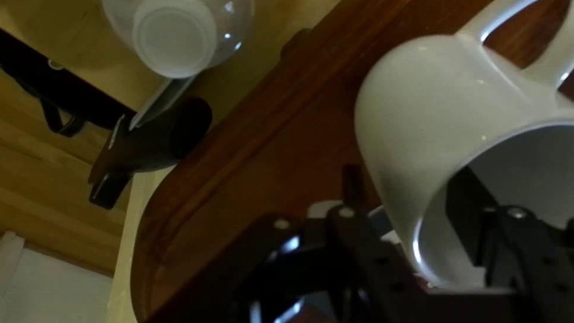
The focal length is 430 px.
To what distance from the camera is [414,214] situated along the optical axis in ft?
0.49

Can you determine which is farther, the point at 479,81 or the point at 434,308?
the point at 479,81

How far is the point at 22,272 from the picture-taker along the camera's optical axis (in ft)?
4.88

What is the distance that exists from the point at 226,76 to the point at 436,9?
20.8 centimetres

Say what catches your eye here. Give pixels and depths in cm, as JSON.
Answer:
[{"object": "dark-brown counter", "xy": [299, 129], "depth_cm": 23.4}, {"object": "white mug", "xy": [429, 88], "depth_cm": 16.6}]

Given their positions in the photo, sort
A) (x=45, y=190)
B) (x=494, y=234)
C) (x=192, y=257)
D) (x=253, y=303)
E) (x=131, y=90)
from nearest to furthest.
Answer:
(x=253, y=303), (x=494, y=234), (x=192, y=257), (x=131, y=90), (x=45, y=190)

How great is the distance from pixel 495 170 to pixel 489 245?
81 millimetres

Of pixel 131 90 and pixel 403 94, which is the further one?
pixel 131 90

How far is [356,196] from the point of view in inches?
5.50

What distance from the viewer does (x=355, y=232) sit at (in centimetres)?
11.4

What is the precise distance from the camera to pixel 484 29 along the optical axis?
0.599 ft

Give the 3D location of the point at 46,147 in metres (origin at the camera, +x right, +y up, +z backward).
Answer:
(-0.697, 0.043, -1.331)

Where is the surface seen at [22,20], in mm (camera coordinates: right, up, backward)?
(-187, 101, -324)

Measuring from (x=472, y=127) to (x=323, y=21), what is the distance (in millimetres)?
117

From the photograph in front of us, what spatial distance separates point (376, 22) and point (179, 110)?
0.446 ft

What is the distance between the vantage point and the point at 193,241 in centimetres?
27.0

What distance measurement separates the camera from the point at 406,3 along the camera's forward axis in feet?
0.67

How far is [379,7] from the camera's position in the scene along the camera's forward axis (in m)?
0.21
